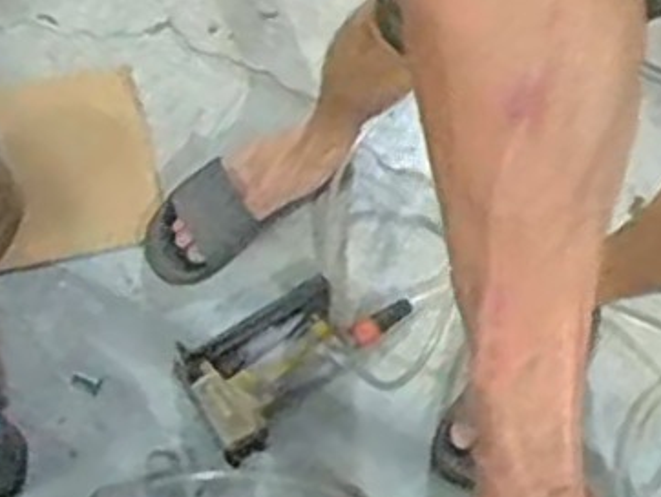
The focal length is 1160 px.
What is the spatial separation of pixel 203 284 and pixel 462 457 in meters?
0.348

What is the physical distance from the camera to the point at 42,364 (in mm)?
1290

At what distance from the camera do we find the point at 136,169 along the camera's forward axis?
1419mm

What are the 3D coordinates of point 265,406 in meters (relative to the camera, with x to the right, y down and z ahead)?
(-0.070, 0.170, 1.264)

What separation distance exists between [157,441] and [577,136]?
0.928 m

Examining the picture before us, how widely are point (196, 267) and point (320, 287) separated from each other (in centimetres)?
14.6

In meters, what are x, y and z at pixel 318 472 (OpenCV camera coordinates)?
(-0.013, 0.238, 1.260)

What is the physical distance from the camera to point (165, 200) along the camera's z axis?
1.357m

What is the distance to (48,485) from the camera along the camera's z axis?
1.241 meters

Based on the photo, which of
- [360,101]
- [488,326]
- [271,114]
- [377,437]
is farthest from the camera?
[271,114]

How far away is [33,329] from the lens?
130.0 centimetres

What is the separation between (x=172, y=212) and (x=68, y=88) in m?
0.227

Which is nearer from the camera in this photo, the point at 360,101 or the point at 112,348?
the point at 360,101

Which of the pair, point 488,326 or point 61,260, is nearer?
point 488,326

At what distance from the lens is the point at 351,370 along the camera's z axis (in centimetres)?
129.9

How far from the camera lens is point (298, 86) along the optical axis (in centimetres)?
148.1

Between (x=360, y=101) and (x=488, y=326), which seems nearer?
(x=488, y=326)

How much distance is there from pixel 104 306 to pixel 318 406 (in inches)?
10.59

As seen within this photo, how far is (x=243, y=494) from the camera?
124.8 cm

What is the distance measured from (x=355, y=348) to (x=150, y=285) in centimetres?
24.6

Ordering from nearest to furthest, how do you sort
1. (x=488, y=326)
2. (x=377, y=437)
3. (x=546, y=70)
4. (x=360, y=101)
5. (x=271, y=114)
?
(x=546, y=70) → (x=488, y=326) → (x=360, y=101) → (x=377, y=437) → (x=271, y=114)

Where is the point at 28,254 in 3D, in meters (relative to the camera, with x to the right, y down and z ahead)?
(-0.354, 0.007, 1.356)

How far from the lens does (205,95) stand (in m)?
1.424
